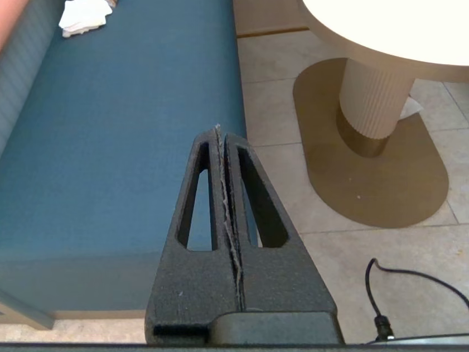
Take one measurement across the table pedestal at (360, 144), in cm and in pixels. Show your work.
Physical span ≈ 41.1 cm
Endpoints: (307, 164), (422, 123)
Span in the image = √((422 - 307)² + (164 - 123)²) = 122 px
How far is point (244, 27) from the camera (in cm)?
161.2
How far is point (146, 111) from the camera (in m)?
0.771
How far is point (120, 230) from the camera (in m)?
0.612
